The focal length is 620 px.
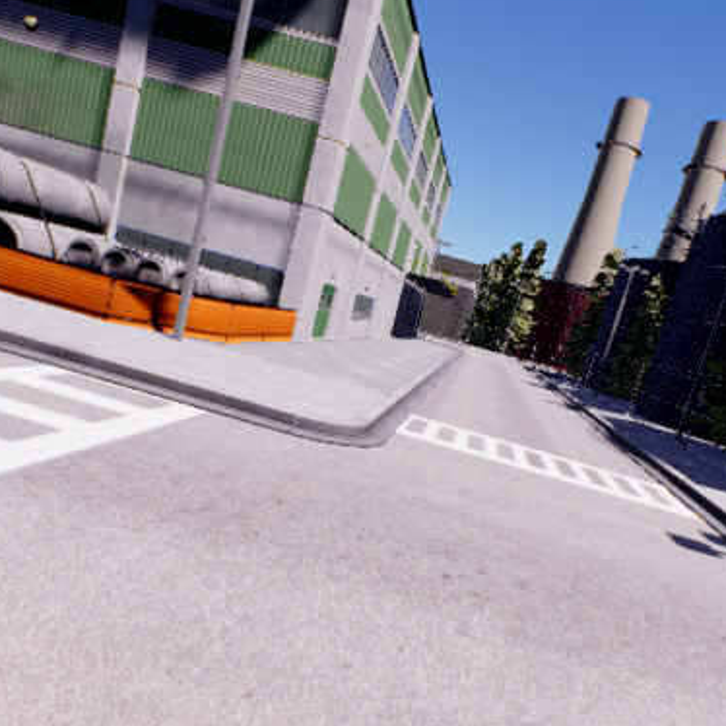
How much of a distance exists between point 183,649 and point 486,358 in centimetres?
6129

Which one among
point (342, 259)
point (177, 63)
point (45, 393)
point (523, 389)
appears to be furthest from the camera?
point (523, 389)

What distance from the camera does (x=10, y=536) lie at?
16.4 feet

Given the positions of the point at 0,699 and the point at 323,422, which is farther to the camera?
the point at 323,422

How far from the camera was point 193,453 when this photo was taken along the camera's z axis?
8155 mm

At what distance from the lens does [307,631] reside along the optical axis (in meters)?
4.51

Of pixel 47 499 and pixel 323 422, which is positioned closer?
pixel 47 499

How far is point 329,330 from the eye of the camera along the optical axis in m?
30.5

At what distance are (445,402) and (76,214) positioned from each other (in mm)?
14347

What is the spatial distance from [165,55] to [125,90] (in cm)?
201

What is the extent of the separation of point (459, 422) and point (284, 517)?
33.7 ft

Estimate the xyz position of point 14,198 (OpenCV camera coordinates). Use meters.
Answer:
(-10.27, -4.76, 20.36)

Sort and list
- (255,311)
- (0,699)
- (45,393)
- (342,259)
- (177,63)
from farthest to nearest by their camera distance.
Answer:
(342,259), (177,63), (255,311), (45,393), (0,699)

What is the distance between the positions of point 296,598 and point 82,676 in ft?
5.77

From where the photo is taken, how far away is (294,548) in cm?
594

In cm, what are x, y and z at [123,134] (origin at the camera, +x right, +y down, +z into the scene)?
(-888, -846, 2555)

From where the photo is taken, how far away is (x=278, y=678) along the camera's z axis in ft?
12.8

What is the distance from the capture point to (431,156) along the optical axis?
46.8 meters

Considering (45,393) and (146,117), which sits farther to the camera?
(146,117)

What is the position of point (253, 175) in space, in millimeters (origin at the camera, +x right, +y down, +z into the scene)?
(-3987, -6946, 24879)

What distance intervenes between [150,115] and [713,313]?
28654 mm

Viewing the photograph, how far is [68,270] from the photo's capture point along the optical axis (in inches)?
639

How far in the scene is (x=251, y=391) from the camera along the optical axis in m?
11.9
